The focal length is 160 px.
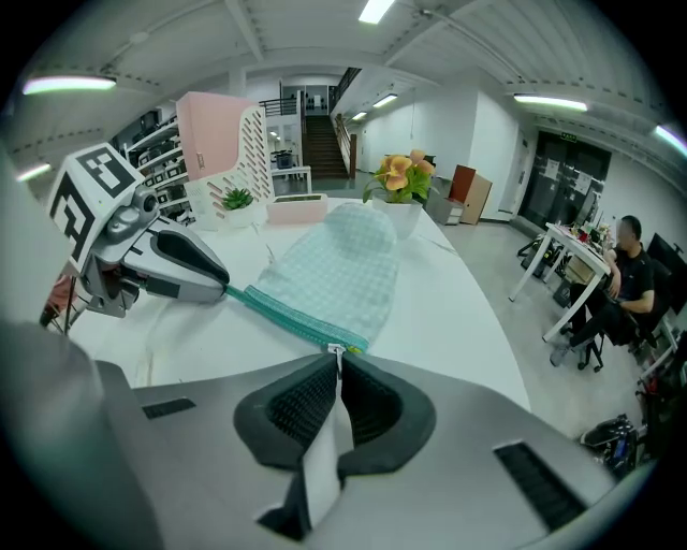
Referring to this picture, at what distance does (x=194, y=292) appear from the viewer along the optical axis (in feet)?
0.41

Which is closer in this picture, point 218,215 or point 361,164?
point 218,215

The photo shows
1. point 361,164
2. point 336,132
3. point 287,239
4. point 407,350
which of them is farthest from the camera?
point 361,164

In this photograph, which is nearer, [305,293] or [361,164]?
[305,293]

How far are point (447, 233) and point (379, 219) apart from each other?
8.163 ft

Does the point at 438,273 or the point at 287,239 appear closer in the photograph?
the point at 438,273

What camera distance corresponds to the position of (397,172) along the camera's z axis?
21.1 cm

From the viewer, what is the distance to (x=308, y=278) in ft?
0.53

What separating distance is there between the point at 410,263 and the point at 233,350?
0.23 meters

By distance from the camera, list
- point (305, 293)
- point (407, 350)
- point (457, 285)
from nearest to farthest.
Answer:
point (407, 350) < point (305, 293) < point (457, 285)

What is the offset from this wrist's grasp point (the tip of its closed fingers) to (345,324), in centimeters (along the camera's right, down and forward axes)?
(1.0, -0.8, 2.7)

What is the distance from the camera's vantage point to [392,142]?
349.2cm

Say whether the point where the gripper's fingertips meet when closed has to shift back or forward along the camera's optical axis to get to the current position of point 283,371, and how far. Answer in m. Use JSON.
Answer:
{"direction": "back", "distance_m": 0.029}

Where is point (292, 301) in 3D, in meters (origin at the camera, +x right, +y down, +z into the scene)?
(-0.046, 0.027, 0.147)

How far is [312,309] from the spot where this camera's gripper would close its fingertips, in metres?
0.04

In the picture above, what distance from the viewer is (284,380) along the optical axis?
0.07m

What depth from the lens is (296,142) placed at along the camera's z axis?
3.55 meters

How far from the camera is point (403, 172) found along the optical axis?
0.682 ft

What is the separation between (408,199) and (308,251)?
0.590ft

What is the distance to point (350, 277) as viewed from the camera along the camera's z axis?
0.16m

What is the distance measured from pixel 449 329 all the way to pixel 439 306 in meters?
0.03

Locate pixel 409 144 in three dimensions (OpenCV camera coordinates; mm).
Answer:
(1585, -2987, 3040)

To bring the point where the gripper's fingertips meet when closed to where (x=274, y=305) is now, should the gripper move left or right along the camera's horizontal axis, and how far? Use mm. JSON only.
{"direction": "left", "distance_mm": 56}

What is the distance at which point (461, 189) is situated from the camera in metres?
2.22

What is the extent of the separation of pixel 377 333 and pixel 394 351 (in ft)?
0.07

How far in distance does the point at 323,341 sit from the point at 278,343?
0.04 meters

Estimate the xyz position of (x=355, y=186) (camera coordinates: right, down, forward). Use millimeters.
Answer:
(348, -2103, 3680)
